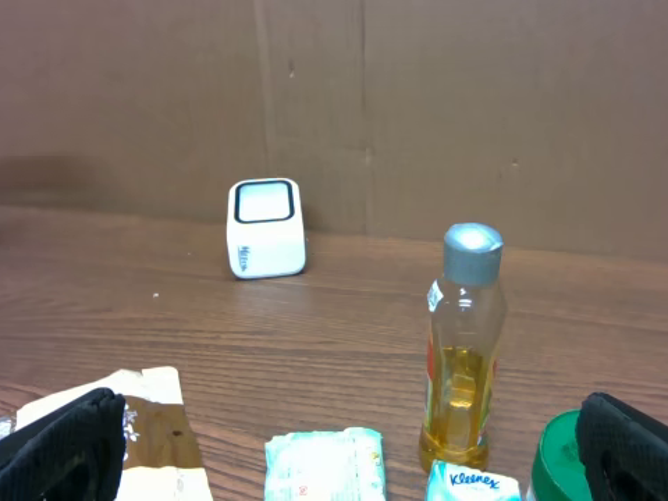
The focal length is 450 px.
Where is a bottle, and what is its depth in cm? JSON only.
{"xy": [466, 301], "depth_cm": 24.2}
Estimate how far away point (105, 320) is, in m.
0.465
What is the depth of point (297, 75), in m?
0.593
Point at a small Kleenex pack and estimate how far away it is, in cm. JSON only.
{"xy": [464, 479], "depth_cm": 26.1}
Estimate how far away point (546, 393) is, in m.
0.357
